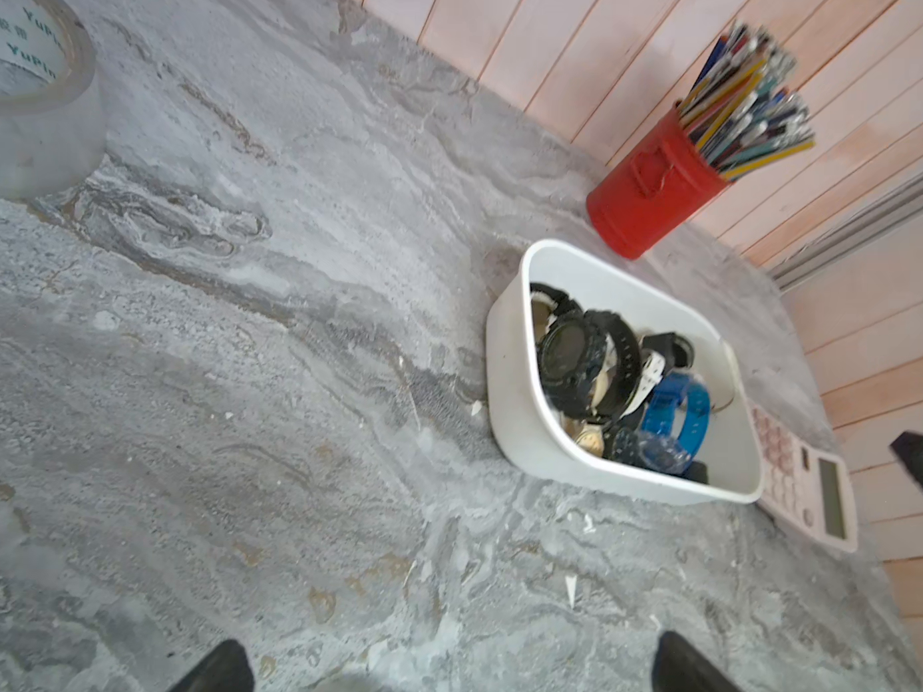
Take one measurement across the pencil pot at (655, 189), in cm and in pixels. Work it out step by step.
Real size ≈ 8.2 cm
Edge pixels: (627, 155), (681, 222)
Size in the image = √((681 − 627)² + (222 − 155)²) = 86 px
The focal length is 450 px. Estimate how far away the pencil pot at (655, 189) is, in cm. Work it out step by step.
Depth = focal length × real size / size in the image = 450 × 8.2 / 86 = 42.9 cm
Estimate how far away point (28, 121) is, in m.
0.19
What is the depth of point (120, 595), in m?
0.18
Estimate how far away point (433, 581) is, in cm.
25.3
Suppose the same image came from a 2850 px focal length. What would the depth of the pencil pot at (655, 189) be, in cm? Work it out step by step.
Depth = focal length × real size / size in the image = 2850 × 8.2 / 86 = 271.7 cm
